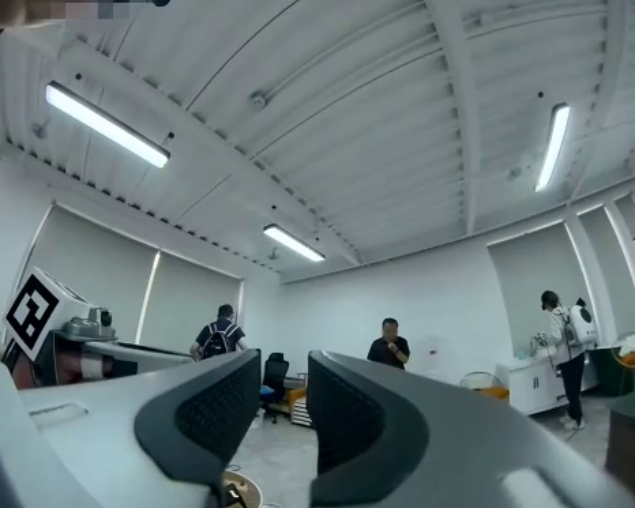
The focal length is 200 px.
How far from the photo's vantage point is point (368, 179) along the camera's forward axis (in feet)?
7.01

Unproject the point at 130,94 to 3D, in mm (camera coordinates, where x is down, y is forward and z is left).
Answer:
(-1195, 895, 1327)

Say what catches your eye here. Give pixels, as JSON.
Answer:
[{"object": "tub", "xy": [237, 501]}]

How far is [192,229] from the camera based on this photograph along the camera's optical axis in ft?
9.35

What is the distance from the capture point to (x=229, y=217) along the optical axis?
103.52 inches

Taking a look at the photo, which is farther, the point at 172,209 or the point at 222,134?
the point at 172,209

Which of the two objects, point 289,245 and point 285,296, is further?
point 285,296

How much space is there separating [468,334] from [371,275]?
181.3cm

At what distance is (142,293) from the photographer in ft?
7.69

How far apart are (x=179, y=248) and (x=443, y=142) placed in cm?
374.1

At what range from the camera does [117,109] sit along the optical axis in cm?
101.9

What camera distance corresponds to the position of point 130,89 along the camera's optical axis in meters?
0.86

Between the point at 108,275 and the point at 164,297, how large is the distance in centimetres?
89.8

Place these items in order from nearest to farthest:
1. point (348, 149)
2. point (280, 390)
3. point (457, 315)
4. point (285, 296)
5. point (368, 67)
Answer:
point (368, 67) → point (348, 149) → point (457, 315) → point (280, 390) → point (285, 296)

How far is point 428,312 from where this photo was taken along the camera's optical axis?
2.99 m

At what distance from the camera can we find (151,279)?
2501mm

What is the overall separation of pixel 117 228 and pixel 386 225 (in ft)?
12.75

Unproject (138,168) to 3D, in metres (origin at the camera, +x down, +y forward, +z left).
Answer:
(-0.951, 1.638, 1.918)
